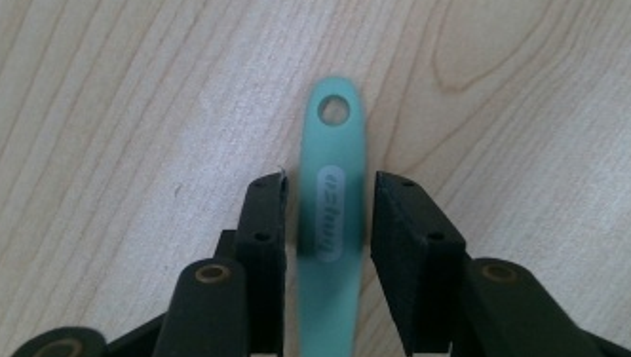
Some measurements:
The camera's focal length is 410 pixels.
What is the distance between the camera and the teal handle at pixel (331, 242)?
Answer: Roughly 94 mm.
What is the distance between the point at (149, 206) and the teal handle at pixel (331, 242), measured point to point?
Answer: Roughly 56 mm.
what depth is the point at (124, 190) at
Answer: Roughly 115 mm.
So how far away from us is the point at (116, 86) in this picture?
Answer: Roughly 112 mm.
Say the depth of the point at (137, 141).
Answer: Roughly 113 mm.
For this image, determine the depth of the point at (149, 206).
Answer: Roughly 115 mm.
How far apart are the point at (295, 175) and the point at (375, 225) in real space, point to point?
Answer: Roughly 28 mm.
